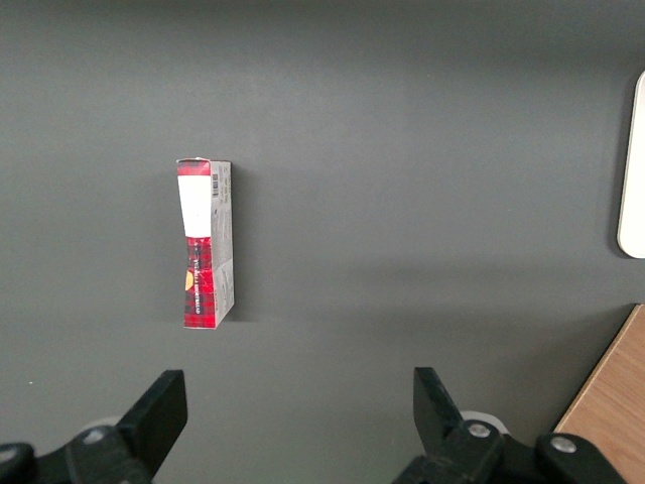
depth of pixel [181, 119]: 514 mm
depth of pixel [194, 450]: 615 mm
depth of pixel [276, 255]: 552 mm
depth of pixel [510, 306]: 565 mm
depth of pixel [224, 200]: 494 mm
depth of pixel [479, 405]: 611 mm
